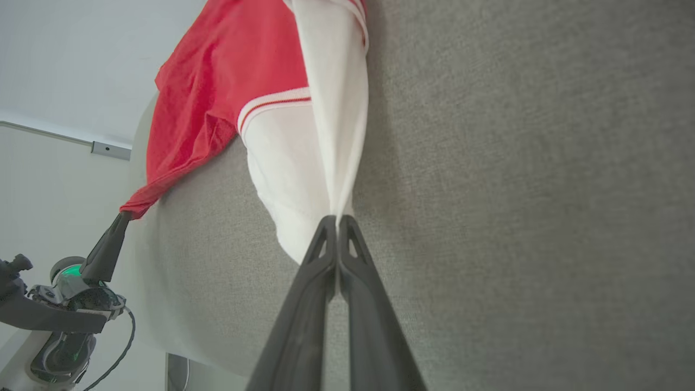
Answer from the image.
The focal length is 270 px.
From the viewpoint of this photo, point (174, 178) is 29.2 cm away.
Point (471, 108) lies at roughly 11.8 cm from the camera.
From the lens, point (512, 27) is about 11.1 cm away.
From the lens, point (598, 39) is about 9.3 cm away.
